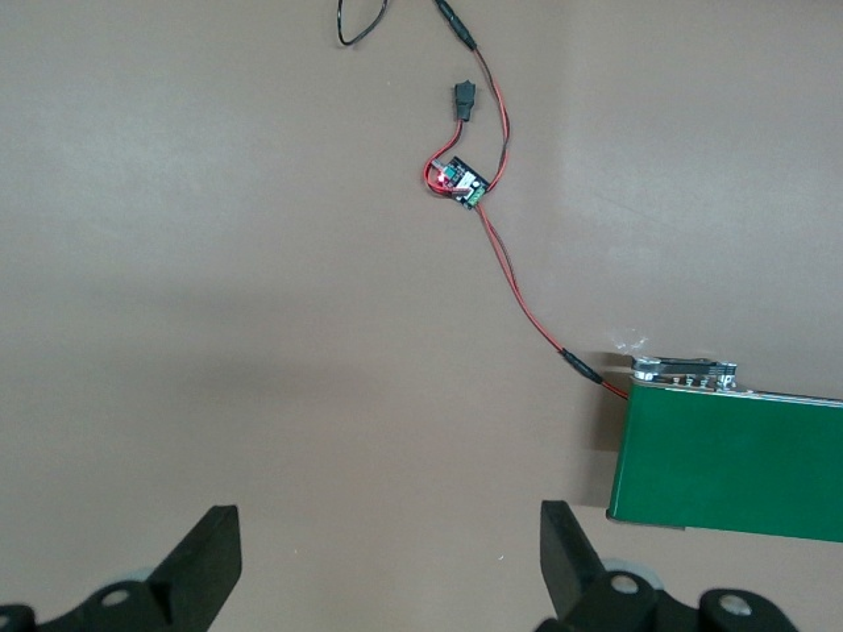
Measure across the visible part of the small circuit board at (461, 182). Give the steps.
True size: about 5.2 cm
Edge pixels: (443, 167), (480, 198)
Size in the image = sqrt((480 - 443)^2 + (198 - 167)^2) = 48 px
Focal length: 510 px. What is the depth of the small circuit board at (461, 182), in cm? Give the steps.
Depth = focal length * true size / size in the image = 510 * 5.2 / 48 = 55.2 cm
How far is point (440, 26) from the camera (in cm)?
52.9
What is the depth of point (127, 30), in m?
0.533
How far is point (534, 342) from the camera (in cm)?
58.1
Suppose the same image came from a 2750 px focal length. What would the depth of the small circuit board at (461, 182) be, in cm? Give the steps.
Depth = focal length * true size / size in the image = 2750 * 5.2 / 48 = 297.9 cm
